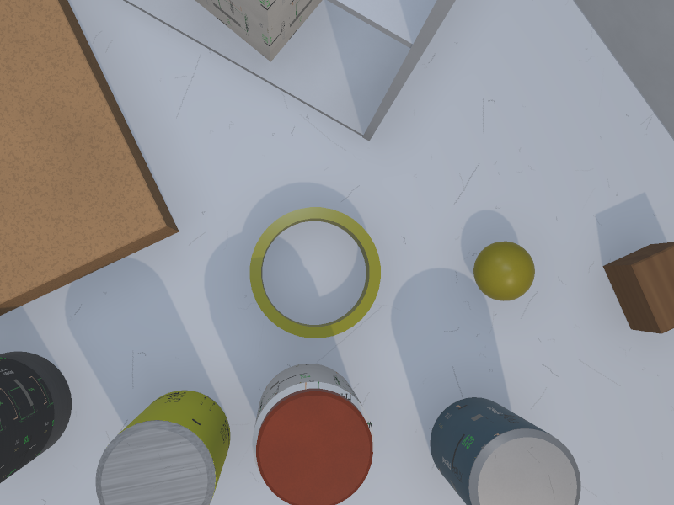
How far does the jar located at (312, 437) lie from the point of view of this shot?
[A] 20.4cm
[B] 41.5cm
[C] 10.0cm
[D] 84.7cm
B

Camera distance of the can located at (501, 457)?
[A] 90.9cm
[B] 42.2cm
B

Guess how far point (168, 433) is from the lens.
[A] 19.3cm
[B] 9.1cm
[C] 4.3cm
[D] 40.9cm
D

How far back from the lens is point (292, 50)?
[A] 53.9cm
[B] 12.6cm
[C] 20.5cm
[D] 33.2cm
A

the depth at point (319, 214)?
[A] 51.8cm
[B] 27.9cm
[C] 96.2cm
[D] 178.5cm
A

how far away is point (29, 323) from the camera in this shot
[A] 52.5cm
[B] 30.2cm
A

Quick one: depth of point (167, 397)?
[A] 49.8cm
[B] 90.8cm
A

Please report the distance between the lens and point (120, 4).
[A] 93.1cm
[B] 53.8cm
B

